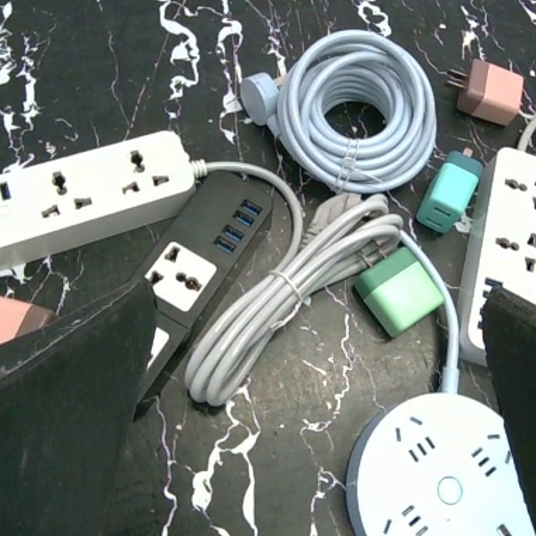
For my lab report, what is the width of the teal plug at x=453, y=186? 2.8 centimeters.
